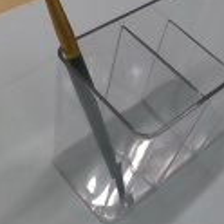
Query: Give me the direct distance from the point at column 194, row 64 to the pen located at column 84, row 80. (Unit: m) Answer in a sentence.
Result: The distance of the point at column 194, row 64 from the pen located at column 84, row 80 is about 0.089 metres.
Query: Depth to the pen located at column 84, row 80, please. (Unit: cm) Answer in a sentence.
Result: In camera coordinates, the pen located at column 84, row 80 has a depth of 17.0 centimetres.
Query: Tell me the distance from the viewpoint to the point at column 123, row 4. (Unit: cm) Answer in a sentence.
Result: In camera coordinates, the point at column 123, row 4 has a depth of 36.4 centimetres.
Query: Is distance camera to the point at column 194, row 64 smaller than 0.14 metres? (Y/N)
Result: N.
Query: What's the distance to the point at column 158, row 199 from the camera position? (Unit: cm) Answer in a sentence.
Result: The distance between the lens and the point at column 158, row 199 is 25.3 centimetres.
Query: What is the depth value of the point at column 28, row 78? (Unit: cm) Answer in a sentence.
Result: From where the picture was taken, the point at column 28, row 78 is about 29.6 centimetres away.
